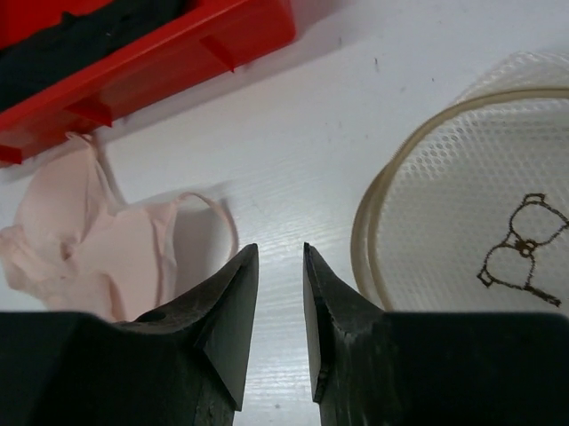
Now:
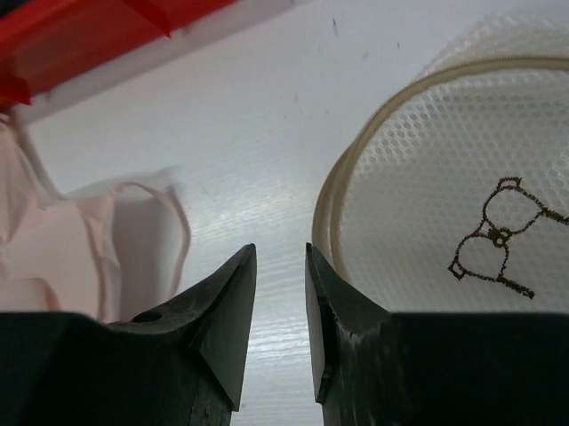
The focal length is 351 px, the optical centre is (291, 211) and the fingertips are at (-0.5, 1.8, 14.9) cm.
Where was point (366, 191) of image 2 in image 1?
[401, 203]
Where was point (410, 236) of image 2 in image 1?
[441, 245]
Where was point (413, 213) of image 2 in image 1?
[445, 224]
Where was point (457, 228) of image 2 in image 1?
[485, 239]
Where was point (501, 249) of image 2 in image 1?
[528, 259]
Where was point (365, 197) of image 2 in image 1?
[400, 208]
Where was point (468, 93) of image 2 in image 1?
[495, 119]
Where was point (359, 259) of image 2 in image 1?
[393, 265]
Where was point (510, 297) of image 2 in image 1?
[537, 305]
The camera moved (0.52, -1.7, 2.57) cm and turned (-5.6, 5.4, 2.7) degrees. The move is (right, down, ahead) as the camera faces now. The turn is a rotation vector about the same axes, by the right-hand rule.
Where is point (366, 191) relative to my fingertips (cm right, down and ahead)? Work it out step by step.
In image 1: (401, 203)
Lens distortion: small
Without the rotation = (401, 203) rotated by (5.6, -5.4, -2.7) degrees = (365, 165)
Disparity in y = 165 − 191 = -26 px
Pixels from centre = 165 − 211 = -46 px
Depth = (focal length × move down − pixels from centre × move ahead) / disparity = (351 × (-1.7) − (-46) × 2.57) / (-26) = (-596.7 − (-118.22)) / (-26) = -478.48 / (-26) = 18.4 cm
Right of the camera = (x − centre x) × depth / focal length = (366 − 291) × 18.4 / 351 = 3.9 cm
Down from the camera = (y − centre y) × depth / focal length = (191 − 211) × 18.4 / 351 = -1.0 cm
Offset = (right, down, depth) − fingertips = (3.9, -1.0, 18.4) − (-0.5, 1.8, 14.9) = (4.4, -2.8, 3.5) cm
Between the fingers? no
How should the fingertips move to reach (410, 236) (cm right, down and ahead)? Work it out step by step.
In image 1: (441, 245)
Lens distortion: small
Without the rotation = (441, 245) rotated by (5.6, -5.4, -2.7) degrees = (403, 204)
Disparity in y = 204 − 236 = -32 px
Pixels from centre = 204 − 211 = -7 px
Depth = (focal length × move down − pixels from centre × move ahead) / disparity = (351 × (-1.7) − (-7) × 2.57) / (-32) = (-596.7 − (-17.99)) / (-32) = -578.71 / (-32) = 18.1 cm
Right of the camera = (x − centre x) × depth / focal length = (410 − 291) × 18.1 / 351 = 6.1 cm
Down from the camera = (y − centre y) × depth / focal length = (236 − 211) × 18.1 / 351 = 1.3 cm
Offset = (right, down, depth) − fingertips = (6.1, 1.3, 18.1) − (-0.5, 1.8, 14.9) = (6.6, -0.5, 3.2) cm
Between the fingers? no
